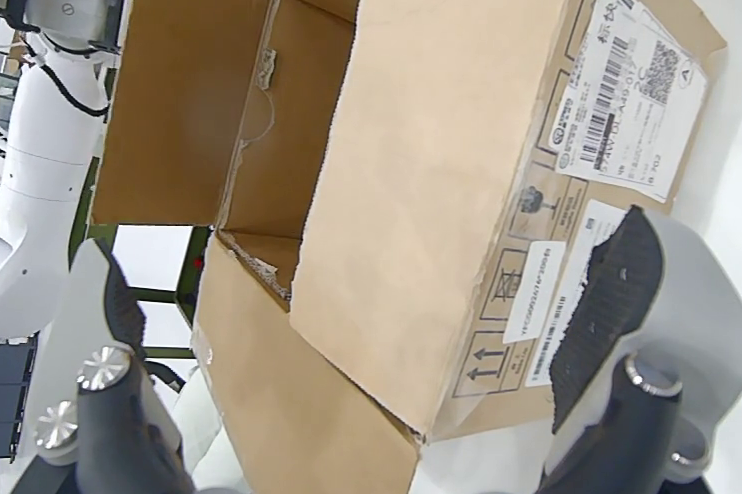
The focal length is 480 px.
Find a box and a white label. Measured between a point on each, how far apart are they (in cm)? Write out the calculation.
Box: at (388, 285), depth ≈ 23.3 cm
White label: at (531, 307), depth ≈ 22.1 cm
Difference in the image plane ≈ 6.7 cm
Depth difference = 23.3 − 22.1 = 1.2 cm
Distance = √(difference in the image plane² + depth difference²) = √(6.7² + 1.2²) = 6.8 cm
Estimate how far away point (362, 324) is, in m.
0.243
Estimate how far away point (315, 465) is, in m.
0.261
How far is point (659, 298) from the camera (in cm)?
7.7
